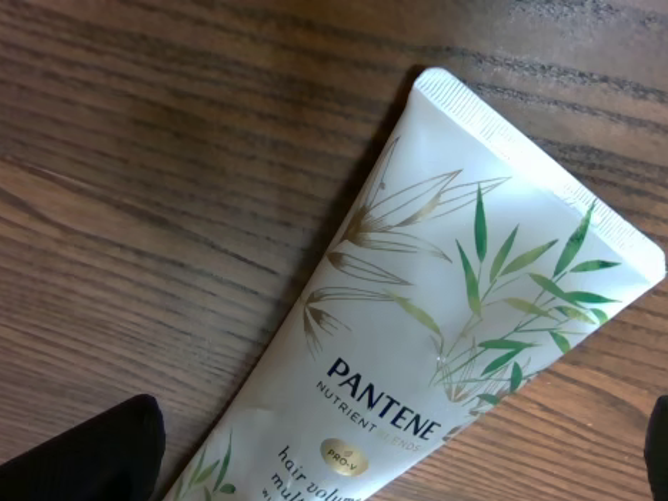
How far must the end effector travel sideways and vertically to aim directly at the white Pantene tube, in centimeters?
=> Pointing the fingers straight at the white Pantene tube calls for a shift of 2.2 centimetres to the right and 2.3 centimetres up.
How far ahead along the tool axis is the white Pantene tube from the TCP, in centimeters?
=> The forward offset of the white Pantene tube from the gripper's fingertips along the gripper's pointing direction is 2.7 centimetres.
